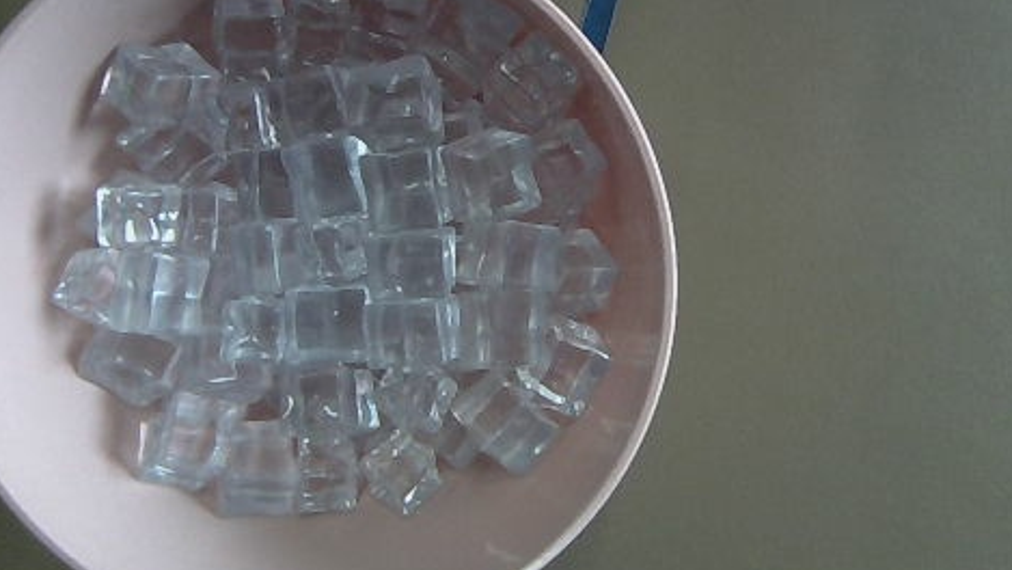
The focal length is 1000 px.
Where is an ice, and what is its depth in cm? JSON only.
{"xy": [132, 365], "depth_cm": 30.9}
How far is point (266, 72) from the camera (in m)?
0.305
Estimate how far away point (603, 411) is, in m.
0.306
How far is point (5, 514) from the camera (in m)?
0.371
